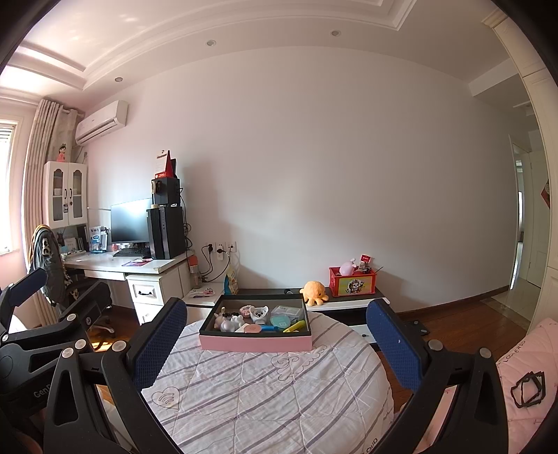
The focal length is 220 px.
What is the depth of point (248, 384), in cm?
36.7
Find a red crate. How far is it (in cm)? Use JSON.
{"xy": [357, 284], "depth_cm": 144.6}
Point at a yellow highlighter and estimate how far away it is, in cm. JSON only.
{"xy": [301, 323], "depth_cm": 56.5}
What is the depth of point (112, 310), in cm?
186.4
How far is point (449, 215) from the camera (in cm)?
152.4
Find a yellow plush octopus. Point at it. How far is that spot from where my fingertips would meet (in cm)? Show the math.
Where the fingertips would meet: pixel (276, 298), depth ≈ 12.9 cm
Yellow plush octopus: pixel (313, 292), depth ≈ 139.3 cm
Ahead = object depth − fingertip depth = 139.3 − 12.9 = 126.4 cm
Right of the fingertips ≈ 25.3 cm
Down from the fingertips ≈ 31.7 cm
Total distance = √(ahead² + right² + down²) = √(126.4² + 25.3² + 31.7²) = 132.7 cm
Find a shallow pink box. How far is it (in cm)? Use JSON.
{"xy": [212, 339], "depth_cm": 48.0}
